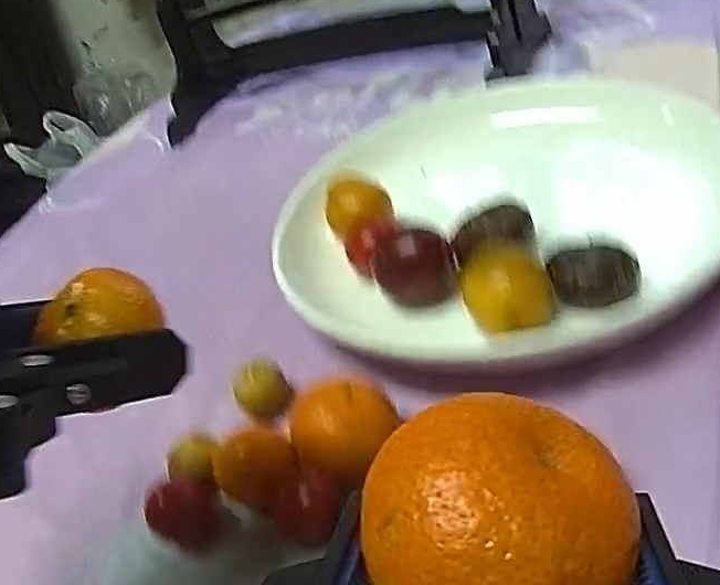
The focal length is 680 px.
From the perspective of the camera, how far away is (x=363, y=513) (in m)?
0.105

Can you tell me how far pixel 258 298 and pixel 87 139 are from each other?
3.617 feet

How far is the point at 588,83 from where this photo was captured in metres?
0.415

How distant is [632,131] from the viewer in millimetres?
384

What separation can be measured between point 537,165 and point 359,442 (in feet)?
0.740

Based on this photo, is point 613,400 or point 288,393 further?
point 288,393

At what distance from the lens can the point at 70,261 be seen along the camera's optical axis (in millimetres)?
531

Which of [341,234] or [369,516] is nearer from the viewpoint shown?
[369,516]

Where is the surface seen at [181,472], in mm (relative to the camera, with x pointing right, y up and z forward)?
(-81, -77, 286)

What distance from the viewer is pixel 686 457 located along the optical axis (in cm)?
22.3

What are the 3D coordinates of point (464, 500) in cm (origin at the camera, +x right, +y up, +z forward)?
(1.4, -2.9, 9.2)

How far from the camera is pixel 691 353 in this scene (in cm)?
25.8

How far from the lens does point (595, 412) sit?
256 millimetres

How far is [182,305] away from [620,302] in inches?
10.40

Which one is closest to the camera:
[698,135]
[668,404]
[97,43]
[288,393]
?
[668,404]

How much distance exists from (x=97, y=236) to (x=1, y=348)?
0.385 meters

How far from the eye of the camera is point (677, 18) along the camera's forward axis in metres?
0.505

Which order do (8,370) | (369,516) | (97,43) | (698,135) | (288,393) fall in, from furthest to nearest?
(97,43), (698,135), (288,393), (8,370), (369,516)

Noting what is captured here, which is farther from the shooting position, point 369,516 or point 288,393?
point 288,393

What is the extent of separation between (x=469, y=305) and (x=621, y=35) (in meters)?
0.359

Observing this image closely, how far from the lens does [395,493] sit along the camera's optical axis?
0.099m

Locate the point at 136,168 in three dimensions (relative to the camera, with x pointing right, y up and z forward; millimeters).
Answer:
(-224, 123, 642)

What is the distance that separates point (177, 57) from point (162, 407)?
0.454 metres
